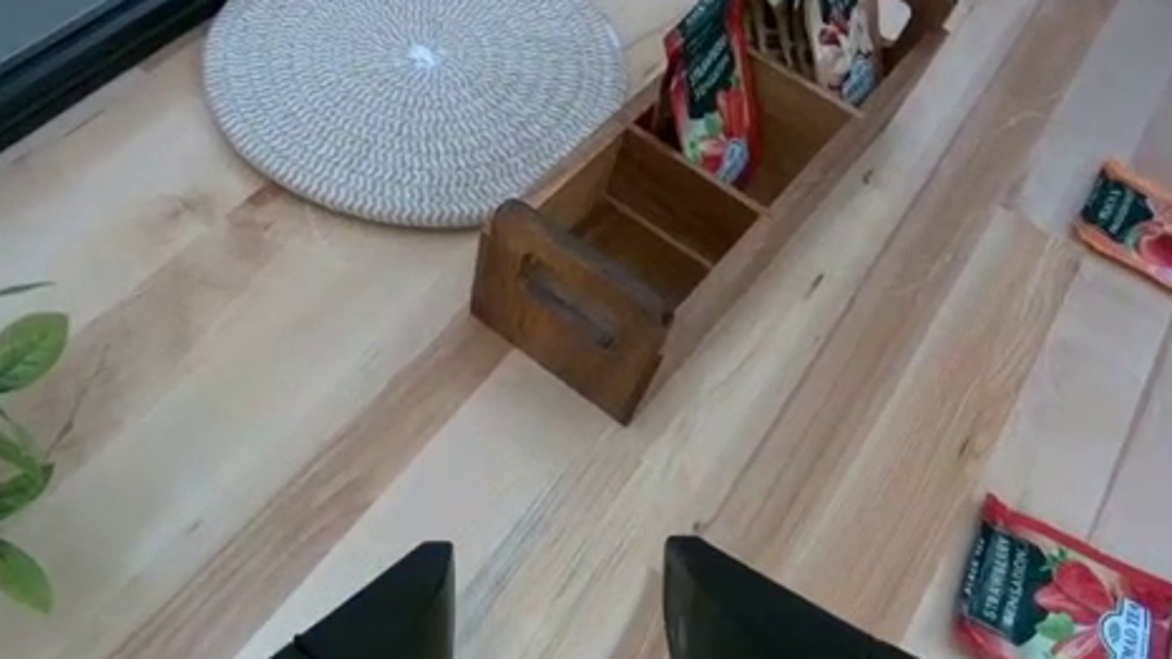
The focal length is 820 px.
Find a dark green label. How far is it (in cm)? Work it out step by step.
Position in the image: (1007, 567)
Edges: (968, 566), (1035, 600)
Span in pixels = √((1035 - 968)² + (600 - 566)²) = 75 px
Physical span ≈ 2.6 cm
Depth = focal length × physical span / span in pixels = 820 × 2.6 / 75 = 28.4 cm
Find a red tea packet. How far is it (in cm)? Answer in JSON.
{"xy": [1065, 614], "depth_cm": 28.9}
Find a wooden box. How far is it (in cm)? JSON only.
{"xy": [627, 318], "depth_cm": 27.1}
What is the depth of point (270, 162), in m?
0.345
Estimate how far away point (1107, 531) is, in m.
0.310
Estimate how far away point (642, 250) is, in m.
0.340
